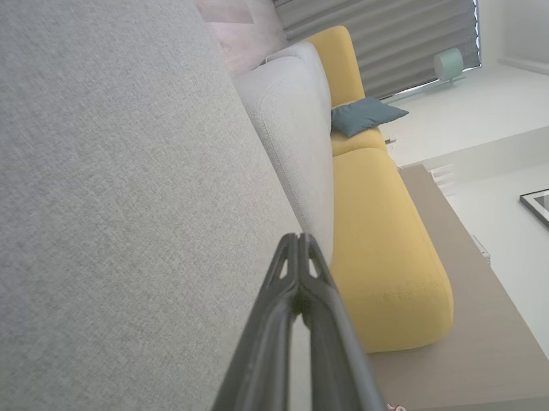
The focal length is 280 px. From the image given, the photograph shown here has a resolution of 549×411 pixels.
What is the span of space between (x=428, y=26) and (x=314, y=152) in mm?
3272

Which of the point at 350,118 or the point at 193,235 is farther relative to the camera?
the point at 350,118

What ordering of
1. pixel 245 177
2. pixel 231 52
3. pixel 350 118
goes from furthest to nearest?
1. pixel 350 118
2. pixel 231 52
3. pixel 245 177

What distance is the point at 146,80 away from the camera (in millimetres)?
227

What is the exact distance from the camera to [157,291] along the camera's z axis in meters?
0.181

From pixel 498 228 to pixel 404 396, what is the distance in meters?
1.153

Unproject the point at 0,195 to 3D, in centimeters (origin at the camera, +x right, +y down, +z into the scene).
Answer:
(-11.7, -0.4, 12.4)

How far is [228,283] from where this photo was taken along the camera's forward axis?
0.245 meters

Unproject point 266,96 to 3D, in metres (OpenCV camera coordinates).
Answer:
(-0.019, -0.259, 0.680)

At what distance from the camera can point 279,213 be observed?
409mm

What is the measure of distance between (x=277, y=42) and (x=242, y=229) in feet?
9.639

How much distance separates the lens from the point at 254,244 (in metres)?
0.305

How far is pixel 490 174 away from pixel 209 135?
7.216 ft

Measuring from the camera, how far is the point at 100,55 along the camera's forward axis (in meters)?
0.193

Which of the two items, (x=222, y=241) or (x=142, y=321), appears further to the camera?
(x=222, y=241)

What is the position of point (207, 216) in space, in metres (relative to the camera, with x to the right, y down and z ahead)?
(-0.057, 0.009, 0.246)

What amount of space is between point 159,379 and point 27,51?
195 mm

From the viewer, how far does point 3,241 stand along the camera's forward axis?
0.121m

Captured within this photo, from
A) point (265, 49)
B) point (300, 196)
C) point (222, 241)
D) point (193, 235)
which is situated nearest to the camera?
point (193, 235)

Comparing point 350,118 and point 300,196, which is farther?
point 350,118

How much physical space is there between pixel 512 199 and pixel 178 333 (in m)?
2.042

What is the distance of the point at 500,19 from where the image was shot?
2.888m

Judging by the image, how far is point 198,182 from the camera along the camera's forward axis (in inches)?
9.73
